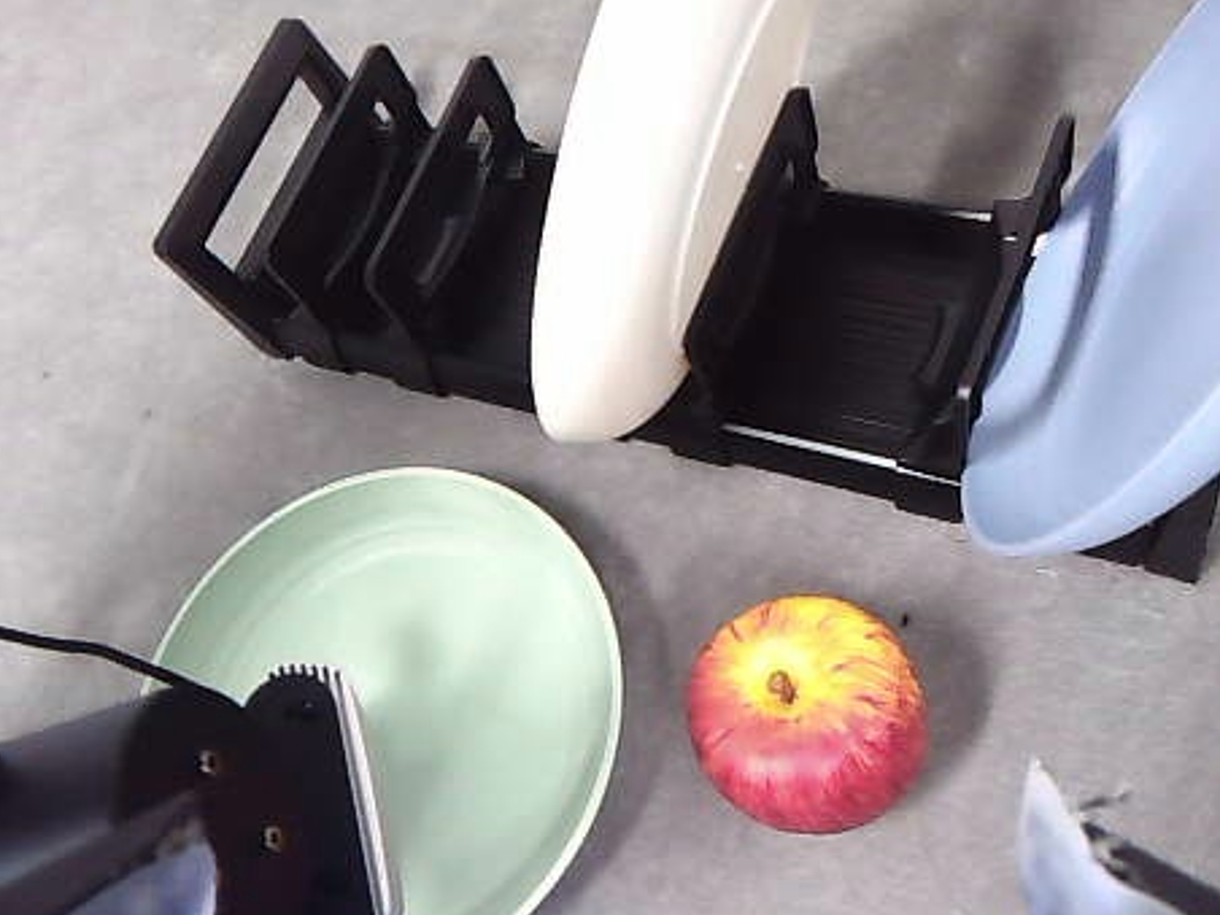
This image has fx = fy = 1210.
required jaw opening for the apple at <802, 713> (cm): 7
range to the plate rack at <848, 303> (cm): 47
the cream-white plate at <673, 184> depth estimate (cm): 32
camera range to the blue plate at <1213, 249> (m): 0.35
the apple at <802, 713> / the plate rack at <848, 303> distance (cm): 19
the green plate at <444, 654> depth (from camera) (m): 0.47
